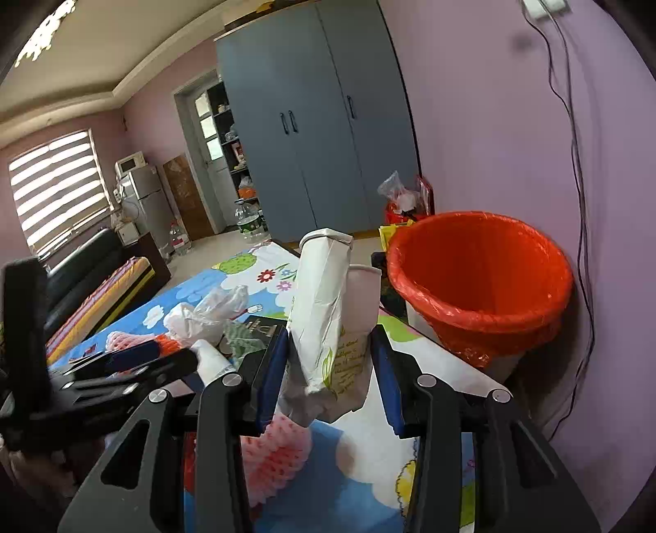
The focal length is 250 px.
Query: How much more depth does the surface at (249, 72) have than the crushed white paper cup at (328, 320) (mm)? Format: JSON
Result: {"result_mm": 1201}
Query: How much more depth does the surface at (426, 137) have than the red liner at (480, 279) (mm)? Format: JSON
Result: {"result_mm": 713}
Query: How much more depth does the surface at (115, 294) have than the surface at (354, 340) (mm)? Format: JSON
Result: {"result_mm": 1404}
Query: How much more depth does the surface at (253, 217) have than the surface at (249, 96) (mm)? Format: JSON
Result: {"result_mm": 1005}
